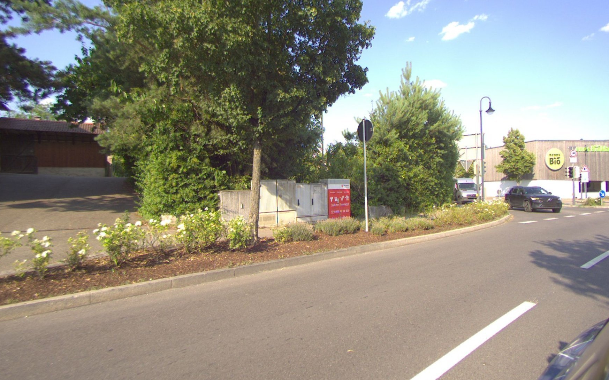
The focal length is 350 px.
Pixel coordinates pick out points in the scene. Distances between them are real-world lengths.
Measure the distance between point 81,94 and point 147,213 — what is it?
894cm

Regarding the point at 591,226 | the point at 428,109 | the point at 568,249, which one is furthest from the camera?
the point at 428,109

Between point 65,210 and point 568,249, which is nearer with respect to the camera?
point 568,249

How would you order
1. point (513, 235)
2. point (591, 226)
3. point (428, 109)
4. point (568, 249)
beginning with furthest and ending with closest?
point (428, 109)
point (591, 226)
point (513, 235)
point (568, 249)

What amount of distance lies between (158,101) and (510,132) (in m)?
53.8

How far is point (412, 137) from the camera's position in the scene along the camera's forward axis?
16369 millimetres

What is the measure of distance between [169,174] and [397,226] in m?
6.47

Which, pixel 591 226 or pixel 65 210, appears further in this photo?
pixel 591 226

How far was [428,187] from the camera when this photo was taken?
735 inches

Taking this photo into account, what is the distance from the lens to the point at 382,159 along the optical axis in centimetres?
1540

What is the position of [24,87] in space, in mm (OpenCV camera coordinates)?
(-8779, -3105, 10480)

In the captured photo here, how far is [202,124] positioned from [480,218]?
35.2ft

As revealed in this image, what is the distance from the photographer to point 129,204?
43.2 feet

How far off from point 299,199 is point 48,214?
784cm

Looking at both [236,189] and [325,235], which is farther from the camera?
[236,189]

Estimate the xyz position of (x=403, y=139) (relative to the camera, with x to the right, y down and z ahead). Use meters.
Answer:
(4.59, -2.27, 16.15)

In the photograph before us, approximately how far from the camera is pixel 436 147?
728 inches

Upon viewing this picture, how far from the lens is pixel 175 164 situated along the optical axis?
9196 millimetres

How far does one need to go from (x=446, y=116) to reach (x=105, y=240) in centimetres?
1829

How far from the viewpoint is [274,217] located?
35.6ft

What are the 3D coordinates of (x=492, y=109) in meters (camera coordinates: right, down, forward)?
(11.53, -4.78, 21.61)

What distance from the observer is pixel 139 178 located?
10547 millimetres

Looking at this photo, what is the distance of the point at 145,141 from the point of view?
9.31 meters
